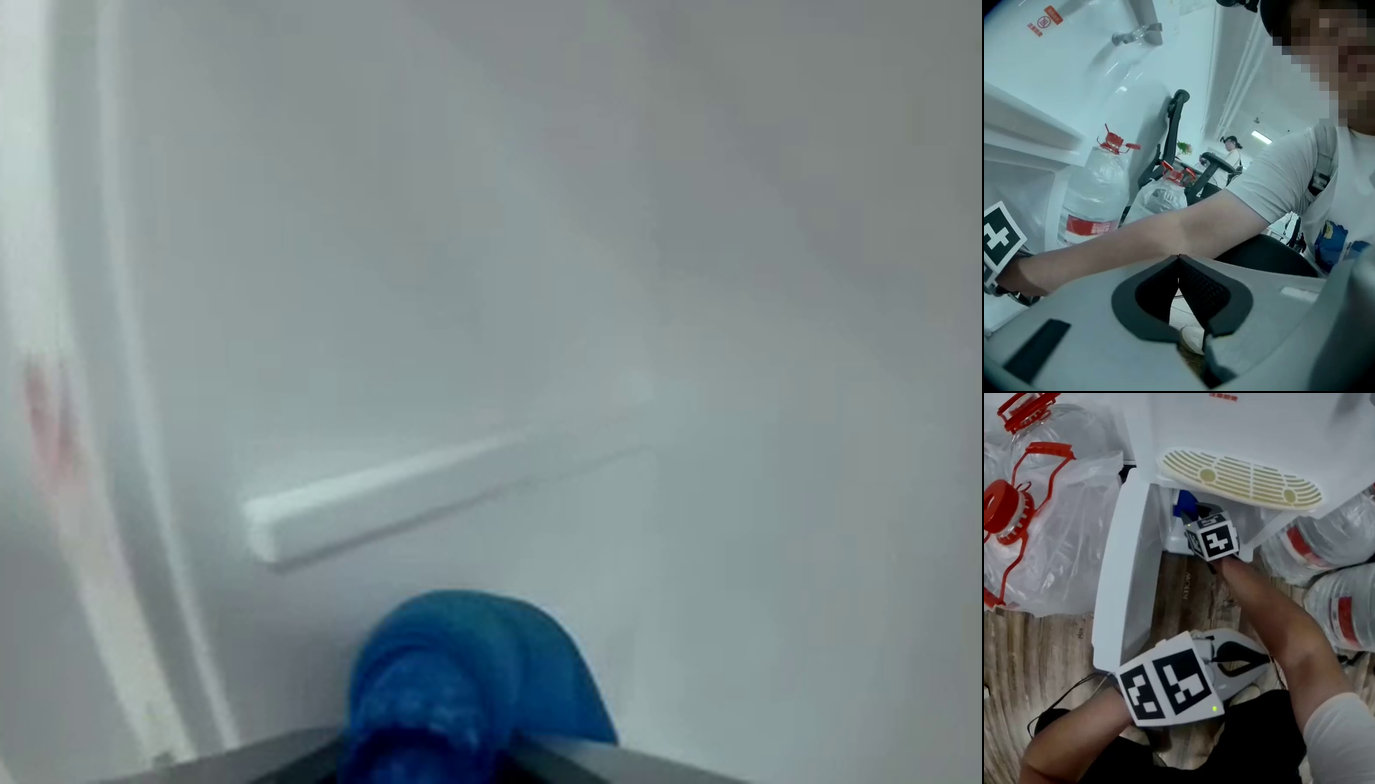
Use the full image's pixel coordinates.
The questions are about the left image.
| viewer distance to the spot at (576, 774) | 7.4 cm |
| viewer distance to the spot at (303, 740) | 8.3 cm |
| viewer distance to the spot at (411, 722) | 7.8 cm |
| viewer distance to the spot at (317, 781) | 6.7 cm |
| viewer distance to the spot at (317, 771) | 7.1 cm |
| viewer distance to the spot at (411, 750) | 7.6 cm |
